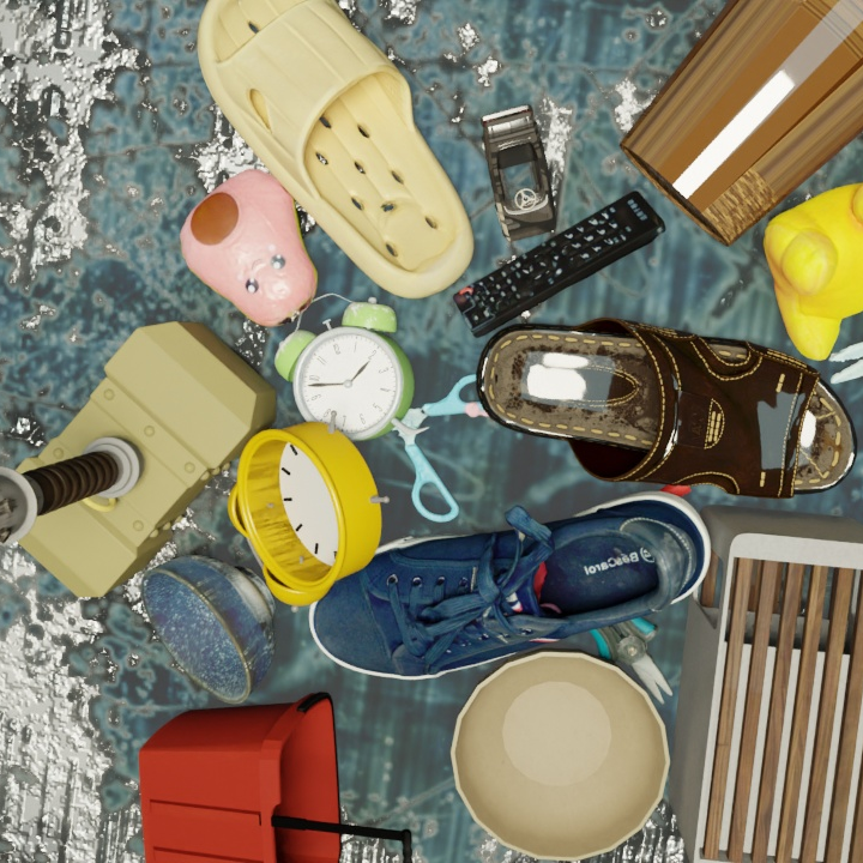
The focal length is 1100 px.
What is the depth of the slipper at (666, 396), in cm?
75.0
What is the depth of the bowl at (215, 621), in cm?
78.9
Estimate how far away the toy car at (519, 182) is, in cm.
75.1
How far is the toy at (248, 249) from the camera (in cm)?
77.4
